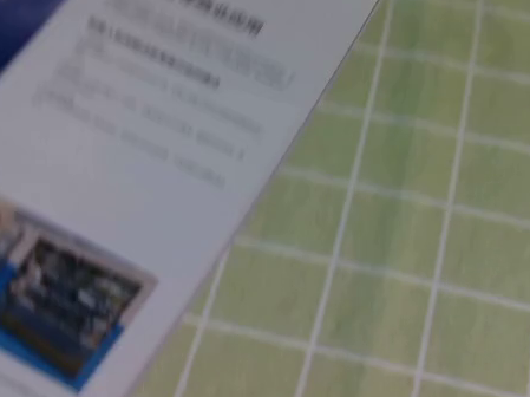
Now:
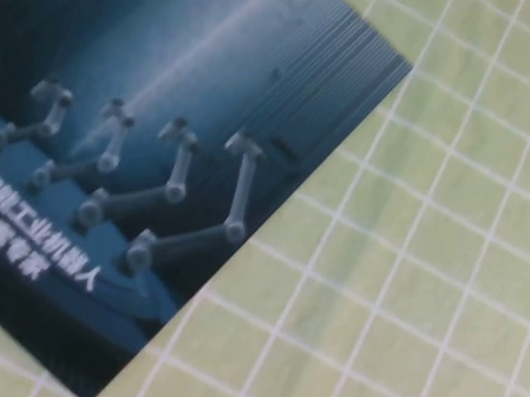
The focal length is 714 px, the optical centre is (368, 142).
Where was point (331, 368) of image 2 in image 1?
[397, 372]
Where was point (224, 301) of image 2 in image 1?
[235, 327]
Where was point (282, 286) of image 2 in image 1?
[305, 289]
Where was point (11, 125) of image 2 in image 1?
out of view
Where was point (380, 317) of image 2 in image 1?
[445, 293]
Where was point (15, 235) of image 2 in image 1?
out of view
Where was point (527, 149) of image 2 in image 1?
out of view
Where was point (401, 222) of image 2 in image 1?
[432, 168]
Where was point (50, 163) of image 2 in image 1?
out of view
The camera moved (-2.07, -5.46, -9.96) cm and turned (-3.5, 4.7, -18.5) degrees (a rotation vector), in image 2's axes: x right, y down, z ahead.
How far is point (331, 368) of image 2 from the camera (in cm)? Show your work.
Match in image 1: (397, 372)
Lens distortion: small
Corrected for the turn = (397, 372) rotated by (3.5, -4.7, 18.5) degrees = (273, 314)
Parallax in x = 273 − 331 = -58 px
Pixels from centre = 273 − 368 = -95 px
Depth = (focal length × move right − pixels from centre × move ahead) ÷ parallax = (714 × (-2.07) − (-95) × (-9.96)) ÷ (-58) = (-1477.98 − 946.2) ÷ (-58) = -2424.18 ÷ (-58) = 41.8 cm
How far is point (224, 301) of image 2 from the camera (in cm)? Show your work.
Match in image 1: (235, 327)
Lens distortion: small
Corrected for the turn = (235, 327) rotated by (3.5, -4.7, 18.5) degrees = (130, 224)
Parallax in x = 130 − 224 = -94 px
Pixels from centre = 130 − 368 = -238 px
Depth = (focal length × move right − pixels from centre × move ahead) ÷ parallax = (714 × (-2.07) − (-238) × (-9.96)) ÷ (-94) = (-1477.98 − 2370.48) ÷ (-94) = -3848.46 ÷ (-94) = 40.9 cm
